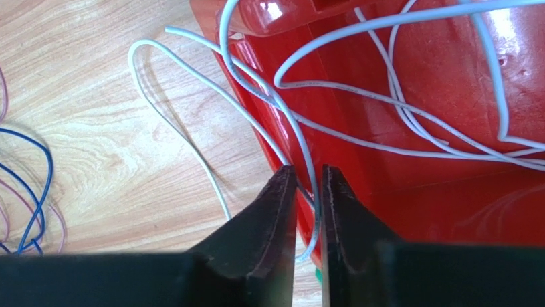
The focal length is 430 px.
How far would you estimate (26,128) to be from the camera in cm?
23.6

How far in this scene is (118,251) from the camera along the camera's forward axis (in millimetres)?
272

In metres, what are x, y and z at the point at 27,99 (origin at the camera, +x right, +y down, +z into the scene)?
(-0.123, -0.028, 0.224)

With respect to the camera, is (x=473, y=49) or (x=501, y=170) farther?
(x=501, y=170)

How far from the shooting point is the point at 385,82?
0.167 m

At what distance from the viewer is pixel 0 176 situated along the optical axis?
0.864 feet

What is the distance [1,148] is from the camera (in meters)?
0.250

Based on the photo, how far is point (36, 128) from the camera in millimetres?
234

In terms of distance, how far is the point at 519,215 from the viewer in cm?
15.5

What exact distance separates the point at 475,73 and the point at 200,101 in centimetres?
11.7

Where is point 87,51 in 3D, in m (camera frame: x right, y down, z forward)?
(-0.083, -0.047, 0.198)

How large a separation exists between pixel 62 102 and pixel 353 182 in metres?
0.147

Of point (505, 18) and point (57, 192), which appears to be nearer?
point (505, 18)

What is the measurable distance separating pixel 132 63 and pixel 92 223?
0.116m

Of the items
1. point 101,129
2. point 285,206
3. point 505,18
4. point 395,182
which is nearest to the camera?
point 285,206

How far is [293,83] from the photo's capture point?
149 mm

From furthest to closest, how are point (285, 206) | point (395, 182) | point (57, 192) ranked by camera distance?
point (57, 192)
point (395, 182)
point (285, 206)

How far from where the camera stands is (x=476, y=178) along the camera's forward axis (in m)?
0.177

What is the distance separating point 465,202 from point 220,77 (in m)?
0.115

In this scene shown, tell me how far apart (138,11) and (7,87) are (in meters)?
0.092

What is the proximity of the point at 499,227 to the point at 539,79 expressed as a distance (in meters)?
0.057

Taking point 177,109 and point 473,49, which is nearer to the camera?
point 473,49

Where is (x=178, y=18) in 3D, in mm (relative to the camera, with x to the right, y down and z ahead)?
(-38, -56, 177)
